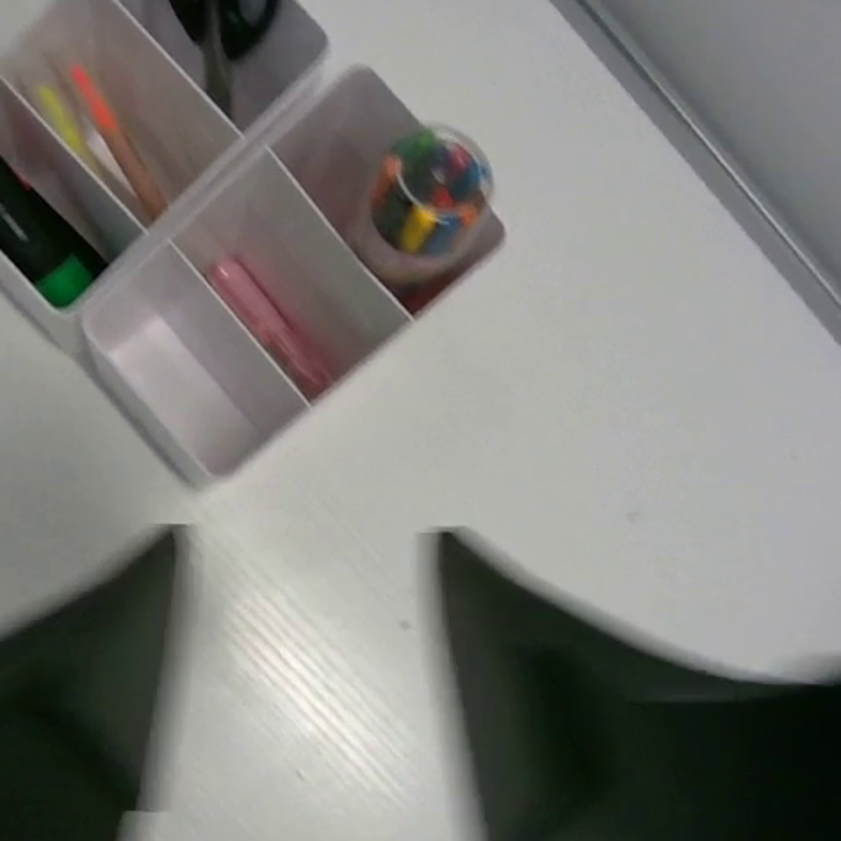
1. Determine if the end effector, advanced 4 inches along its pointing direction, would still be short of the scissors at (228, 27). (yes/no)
yes
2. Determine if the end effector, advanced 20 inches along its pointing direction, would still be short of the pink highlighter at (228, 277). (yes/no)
no
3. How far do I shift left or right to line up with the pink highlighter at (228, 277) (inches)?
Estimate: 1.7 inches to the left.
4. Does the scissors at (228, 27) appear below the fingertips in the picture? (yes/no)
No.
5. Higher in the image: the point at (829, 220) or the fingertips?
The point at (829, 220) is higher in the image.
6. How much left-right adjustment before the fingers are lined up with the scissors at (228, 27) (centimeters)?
Close to 3.3 centimeters to the left.
